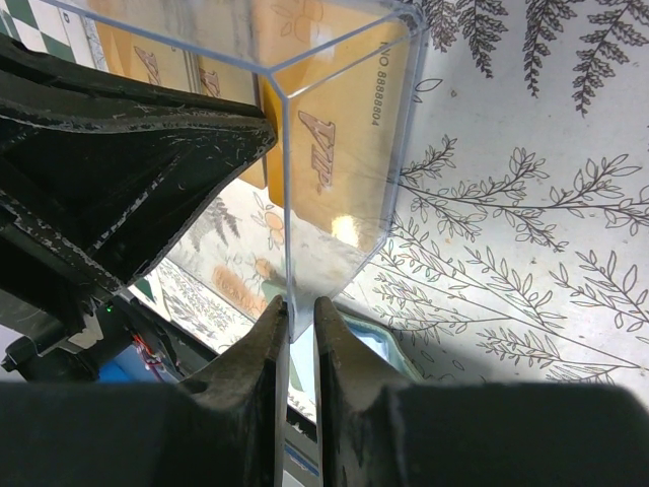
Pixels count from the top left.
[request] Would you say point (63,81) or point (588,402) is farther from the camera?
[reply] point (63,81)
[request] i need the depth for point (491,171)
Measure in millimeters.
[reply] 138 mm
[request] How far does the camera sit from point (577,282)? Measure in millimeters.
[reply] 140 mm
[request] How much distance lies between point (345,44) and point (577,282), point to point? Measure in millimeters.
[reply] 103 mm
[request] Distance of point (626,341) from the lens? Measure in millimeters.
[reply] 141 mm
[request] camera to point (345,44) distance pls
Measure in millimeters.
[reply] 131 mm
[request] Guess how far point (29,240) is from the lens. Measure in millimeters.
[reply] 114 mm
